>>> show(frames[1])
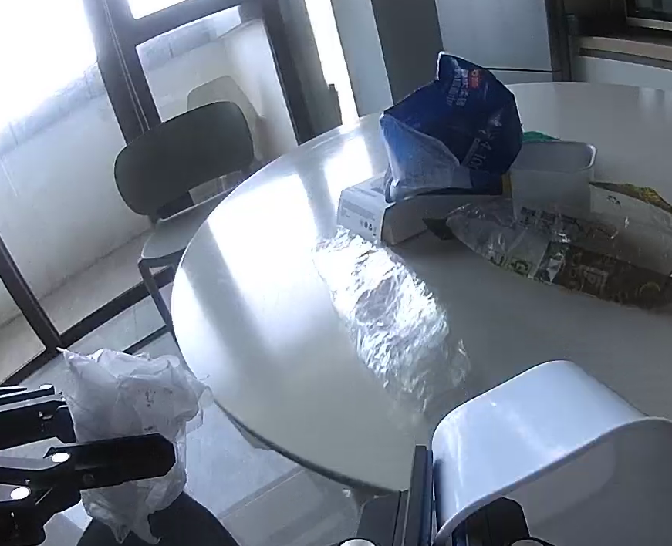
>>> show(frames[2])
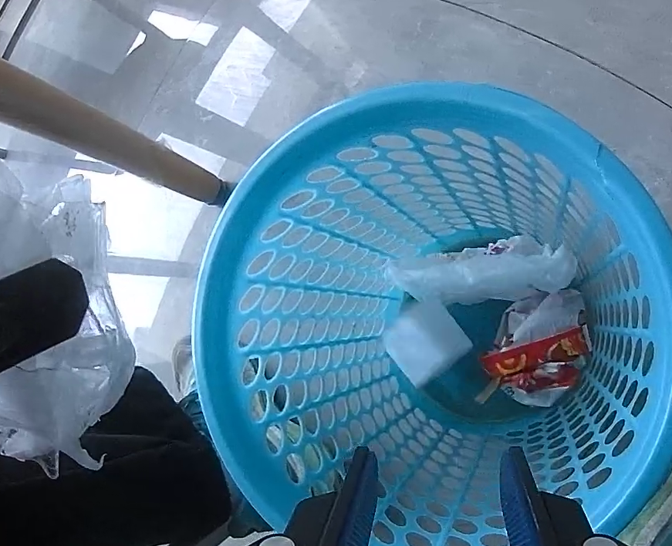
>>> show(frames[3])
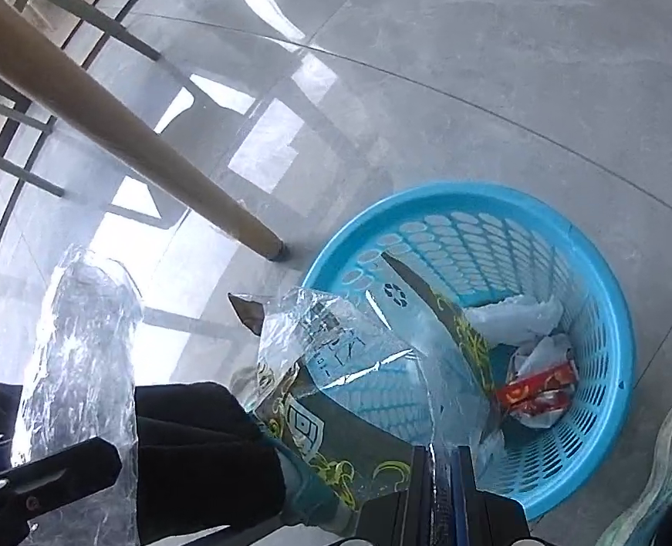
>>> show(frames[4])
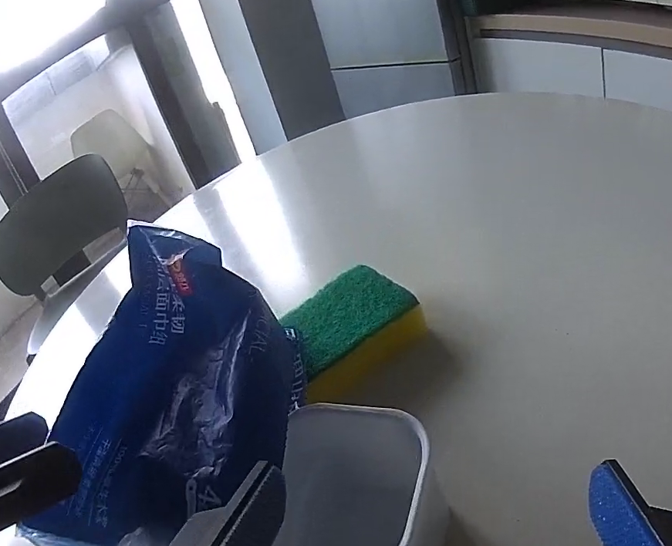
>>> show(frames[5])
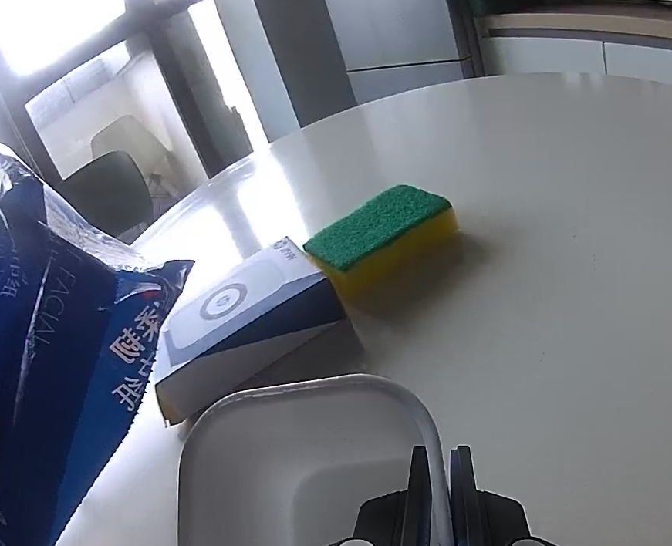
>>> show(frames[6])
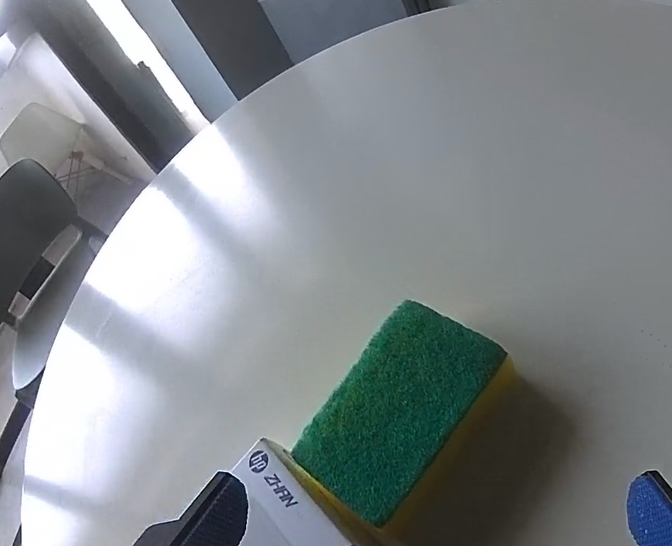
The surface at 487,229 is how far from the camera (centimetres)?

Approximately 25.4 cm.

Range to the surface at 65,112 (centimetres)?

Approximately 195.6 cm.

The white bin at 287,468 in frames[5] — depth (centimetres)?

Approximately 11.8 cm.

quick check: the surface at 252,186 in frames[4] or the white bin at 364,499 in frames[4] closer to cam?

The white bin at 364,499 in frames[4].

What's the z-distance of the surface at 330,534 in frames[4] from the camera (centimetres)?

Approximately 18.6 cm.

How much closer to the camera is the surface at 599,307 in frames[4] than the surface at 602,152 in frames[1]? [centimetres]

20.3 cm.

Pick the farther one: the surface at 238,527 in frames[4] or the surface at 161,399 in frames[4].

The surface at 161,399 in frames[4].

